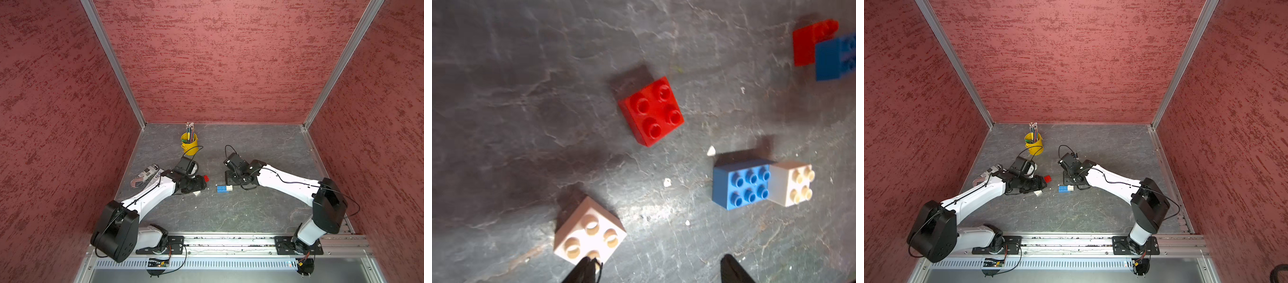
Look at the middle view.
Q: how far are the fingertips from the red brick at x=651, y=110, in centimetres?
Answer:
8.1 cm.
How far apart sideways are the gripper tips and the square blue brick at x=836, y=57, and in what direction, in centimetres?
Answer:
15.4 cm to the right.
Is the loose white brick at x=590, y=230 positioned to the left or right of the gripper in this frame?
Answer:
Left.
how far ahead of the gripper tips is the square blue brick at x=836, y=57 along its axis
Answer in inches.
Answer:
4.9 in.
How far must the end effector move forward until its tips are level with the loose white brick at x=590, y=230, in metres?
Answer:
0.025 m.
